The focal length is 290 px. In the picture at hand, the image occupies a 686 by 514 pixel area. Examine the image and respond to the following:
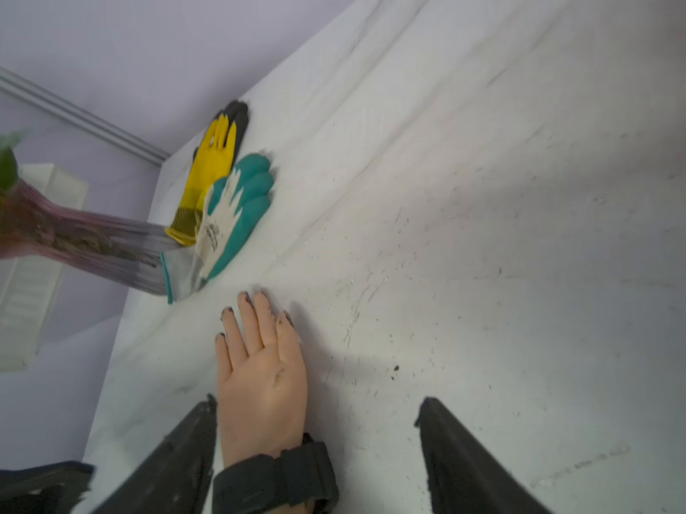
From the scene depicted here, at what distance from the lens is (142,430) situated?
1.327ft

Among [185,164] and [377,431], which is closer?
[377,431]

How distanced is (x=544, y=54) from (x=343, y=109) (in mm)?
167

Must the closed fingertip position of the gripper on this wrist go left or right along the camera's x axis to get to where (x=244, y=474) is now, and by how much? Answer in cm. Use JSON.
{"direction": "left", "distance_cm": 5.4}

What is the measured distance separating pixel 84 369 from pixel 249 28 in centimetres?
71.4

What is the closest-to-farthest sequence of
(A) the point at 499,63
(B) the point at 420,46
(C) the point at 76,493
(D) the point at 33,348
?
(C) the point at 76,493 < (A) the point at 499,63 < (B) the point at 420,46 < (D) the point at 33,348

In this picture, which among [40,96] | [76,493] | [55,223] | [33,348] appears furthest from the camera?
[40,96]

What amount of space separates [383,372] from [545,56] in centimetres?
21.5

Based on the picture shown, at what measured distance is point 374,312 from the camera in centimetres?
21.9

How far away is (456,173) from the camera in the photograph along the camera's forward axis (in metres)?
0.208

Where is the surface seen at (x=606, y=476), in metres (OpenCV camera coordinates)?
(0.109, 0.085, 0.134)

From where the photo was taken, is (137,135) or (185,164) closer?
(185,164)

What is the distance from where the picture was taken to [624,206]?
15.2cm

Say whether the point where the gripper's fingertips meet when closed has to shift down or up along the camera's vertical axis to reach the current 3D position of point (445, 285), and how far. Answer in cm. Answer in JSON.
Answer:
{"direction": "up", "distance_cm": 3.2}

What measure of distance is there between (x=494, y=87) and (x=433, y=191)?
0.075 metres

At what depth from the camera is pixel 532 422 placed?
152 mm

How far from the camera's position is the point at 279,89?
395 millimetres

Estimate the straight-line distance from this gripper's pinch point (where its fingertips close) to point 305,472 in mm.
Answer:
117

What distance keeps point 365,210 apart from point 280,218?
11.4 cm

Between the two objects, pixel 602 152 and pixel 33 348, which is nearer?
pixel 602 152

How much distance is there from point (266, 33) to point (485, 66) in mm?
338

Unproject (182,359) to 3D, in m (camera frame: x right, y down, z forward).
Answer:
(-0.223, 0.132, 0.381)

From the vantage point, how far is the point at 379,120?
264 mm

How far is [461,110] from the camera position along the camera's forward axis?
21.6 centimetres

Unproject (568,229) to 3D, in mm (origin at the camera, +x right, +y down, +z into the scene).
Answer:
(116, -13, 163)

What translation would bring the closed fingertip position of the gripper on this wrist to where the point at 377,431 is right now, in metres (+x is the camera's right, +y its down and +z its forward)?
(0.031, 0.059, 0.100)

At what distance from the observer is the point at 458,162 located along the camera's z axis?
0.209 metres
